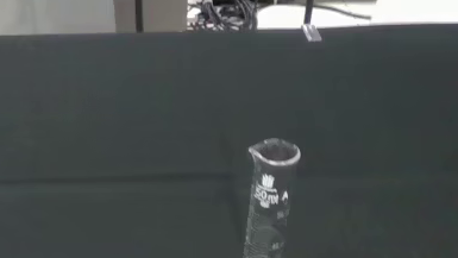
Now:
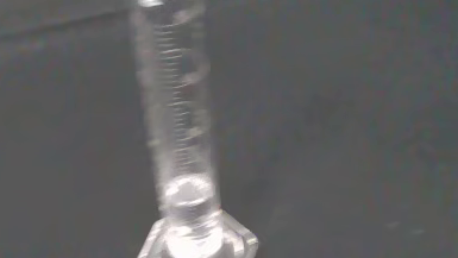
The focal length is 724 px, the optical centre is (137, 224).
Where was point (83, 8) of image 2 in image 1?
[171, 166]
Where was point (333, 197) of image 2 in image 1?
out of view
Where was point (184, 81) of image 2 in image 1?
[271, 247]
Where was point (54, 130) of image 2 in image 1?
[150, 251]
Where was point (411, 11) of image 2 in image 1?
[402, 207]
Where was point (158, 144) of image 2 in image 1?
out of view
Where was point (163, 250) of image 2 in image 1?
out of view
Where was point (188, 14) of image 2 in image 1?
[282, 214]
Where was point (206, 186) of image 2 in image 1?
out of view
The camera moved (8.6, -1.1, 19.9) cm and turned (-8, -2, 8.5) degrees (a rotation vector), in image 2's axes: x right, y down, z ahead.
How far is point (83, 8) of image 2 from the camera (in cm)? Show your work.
Match in image 1: (171, 166)
Lens distortion: small
Without the rotation = (171, 166) rotated by (8, 2, -8.5) degrees = (181, 56)
Disparity in x = 181 - 83 = 98 px
Pixels from centre = 181 - 137 = 44 px
Depth = (focal length * move right - pixels from centre * move ahead) / disparity = (724 * 8.6 - 44 * 19.9) / 98 = (6226.4 - 875.6) / 98 = 5350.8 / 98 = 54.6 cm
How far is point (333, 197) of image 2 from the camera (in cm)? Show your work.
Match in image 1: out of view, so can't triangulate
Depth by eye ≈ 40.1 cm
